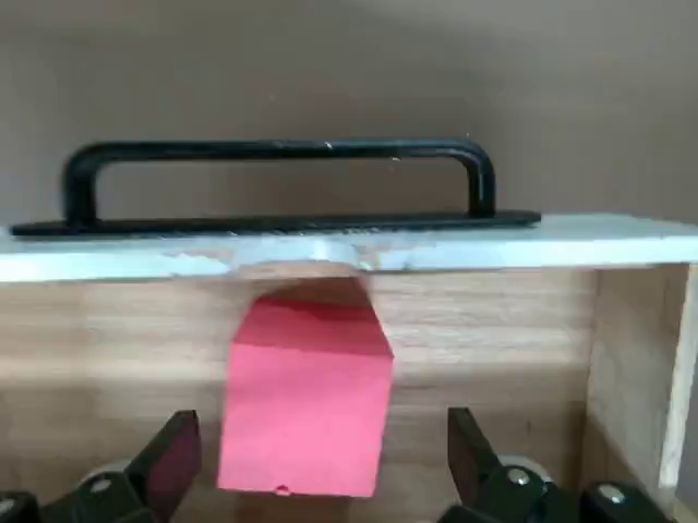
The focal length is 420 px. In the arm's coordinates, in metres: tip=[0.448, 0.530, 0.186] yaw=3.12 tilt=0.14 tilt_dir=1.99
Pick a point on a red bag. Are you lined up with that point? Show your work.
Red bag: pixel (305, 398)
Where the gripper would land: (327, 411)
Error right in the image ≈ -0.007 m
Error up in the image ≈ 0.011 m
Image right, in the arm's axes = (cos(yaw), sin(yaw)) = (cos(3.12), sin(3.12)) = (-1.000, 0.022)
Image up, in the arm's axes = (-sin(yaw), cos(yaw)) = (-0.022, -1.000)
Move = error right · image right + error up · image up = -0.007 · (-1.000, 0.022) + 0.011 · (-0.022, -1.000) = (0.007, -0.011) m
Target = tip + move = (0.448, 0.530) + (0.007, -0.011) = (0.455, 0.519) m
Length of the move = √(0.007² + (-0.011)²) = 0.013 m
Lined up (within 0.02 m)? 0.013 < 0.02, so yes
